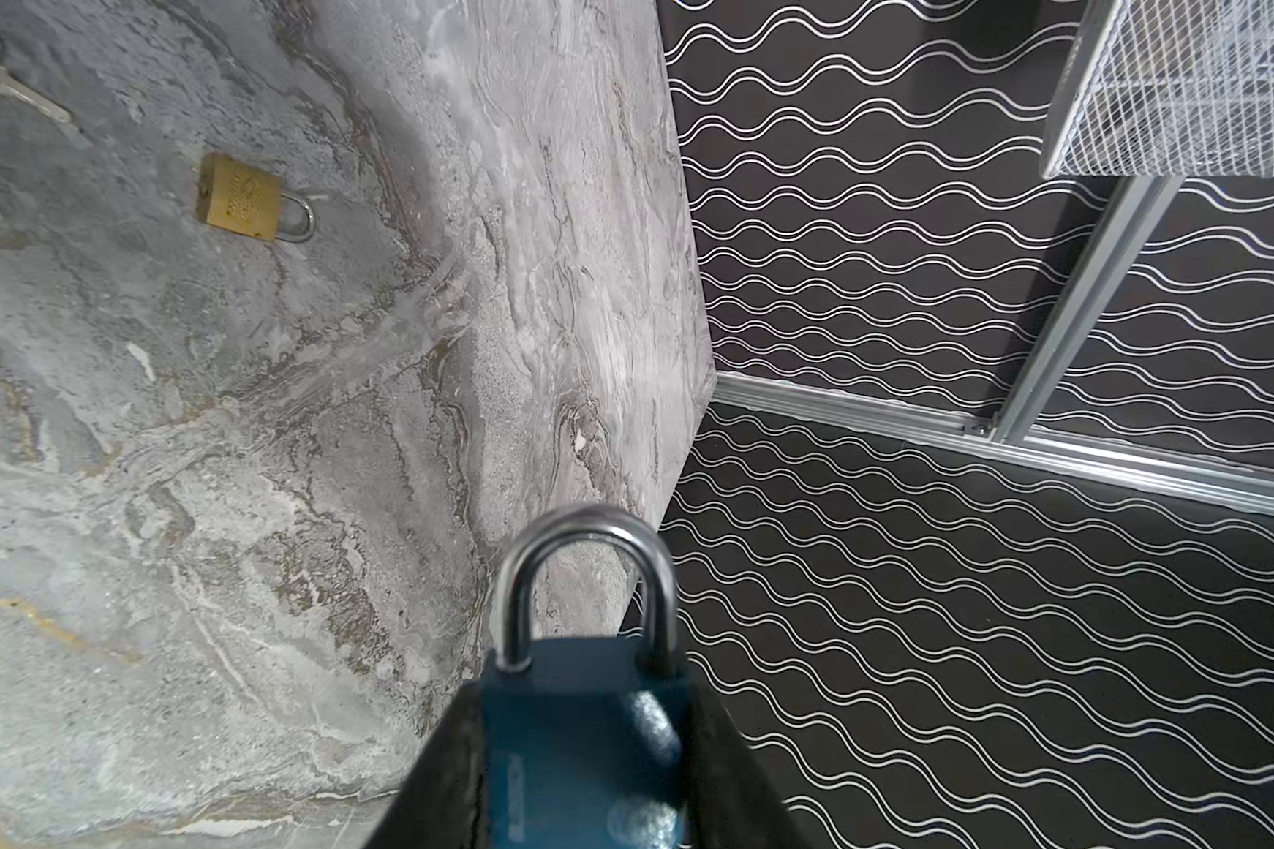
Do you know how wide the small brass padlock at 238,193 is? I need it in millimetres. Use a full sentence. The small brass padlock at 238,193 measures 25 millimetres across.
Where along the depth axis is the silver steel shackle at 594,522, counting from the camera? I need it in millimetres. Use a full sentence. In camera coordinates, the silver steel shackle at 594,522 has a depth of 83 millimetres.
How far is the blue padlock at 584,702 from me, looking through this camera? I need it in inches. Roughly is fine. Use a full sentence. The blue padlock at 584,702 has a depth from the camera of 3 inches.
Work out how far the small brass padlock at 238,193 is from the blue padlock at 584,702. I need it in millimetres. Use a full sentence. The real-world distance between the small brass padlock at 238,193 and the blue padlock at 584,702 is approximately 212 millimetres.
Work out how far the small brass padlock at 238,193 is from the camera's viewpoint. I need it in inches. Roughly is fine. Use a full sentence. Relative to the camera, the small brass padlock at 238,193 sits at a depth of 7 inches.
